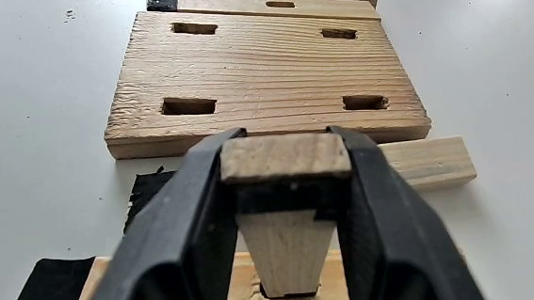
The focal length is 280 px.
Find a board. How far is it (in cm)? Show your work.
Pixel: (202, 75)
Edges: (116, 86), (402, 68)
Apparent size = sqrt((402 - 116)^2 + (86 - 68)^2) = 287 px
True size ≈ 23.0 cm
Distance from the camera = focal length * true size / apparent size = 280 * 23.0 / 287 = 22.4 cm
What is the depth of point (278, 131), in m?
0.203
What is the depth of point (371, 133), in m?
0.218
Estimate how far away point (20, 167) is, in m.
0.185
